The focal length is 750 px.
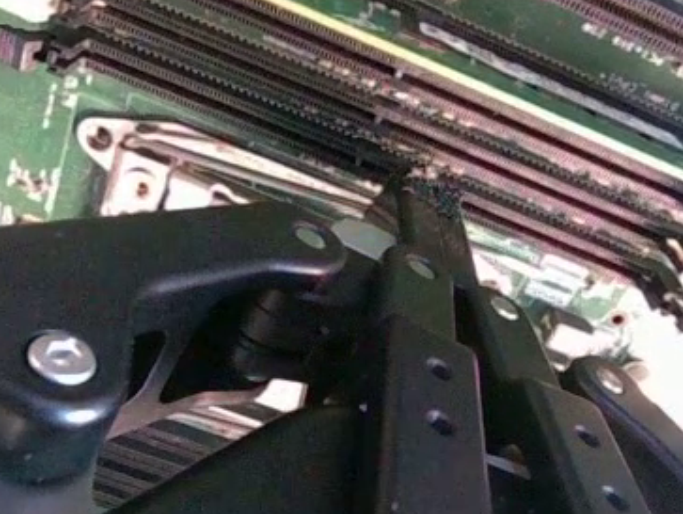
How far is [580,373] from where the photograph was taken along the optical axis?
0.383 feet

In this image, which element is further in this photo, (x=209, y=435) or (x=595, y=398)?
(x=209, y=435)

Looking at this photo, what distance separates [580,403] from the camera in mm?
99

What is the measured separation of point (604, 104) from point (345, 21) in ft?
0.18

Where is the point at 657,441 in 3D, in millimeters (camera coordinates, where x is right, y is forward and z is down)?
(46, 106, 27)

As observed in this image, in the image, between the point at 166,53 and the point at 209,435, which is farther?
the point at 209,435

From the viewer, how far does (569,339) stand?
0.17m

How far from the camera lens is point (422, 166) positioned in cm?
15.9

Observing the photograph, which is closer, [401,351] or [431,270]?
[401,351]

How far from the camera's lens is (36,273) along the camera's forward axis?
82 millimetres

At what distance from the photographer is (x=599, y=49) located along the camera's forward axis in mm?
146

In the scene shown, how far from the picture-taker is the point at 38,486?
2.80 inches

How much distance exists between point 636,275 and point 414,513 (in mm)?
115

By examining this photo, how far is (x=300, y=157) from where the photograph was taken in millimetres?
160

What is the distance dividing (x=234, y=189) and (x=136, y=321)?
7.9 centimetres

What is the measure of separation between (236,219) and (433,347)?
3.5 cm

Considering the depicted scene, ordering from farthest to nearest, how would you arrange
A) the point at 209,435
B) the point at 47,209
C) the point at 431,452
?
the point at 209,435 → the point at 47,209 → the point at 431,452

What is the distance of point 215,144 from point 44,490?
0.327 ft

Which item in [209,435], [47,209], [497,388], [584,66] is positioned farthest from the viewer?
[209,435]

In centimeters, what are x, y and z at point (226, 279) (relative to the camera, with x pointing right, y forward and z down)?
(-1.5, 9.8, 0.3)

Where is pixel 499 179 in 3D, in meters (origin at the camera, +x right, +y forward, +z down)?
(0.033, 0.157, -0.016)

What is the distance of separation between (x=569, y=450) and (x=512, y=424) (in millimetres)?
11

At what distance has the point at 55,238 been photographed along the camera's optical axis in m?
0.09
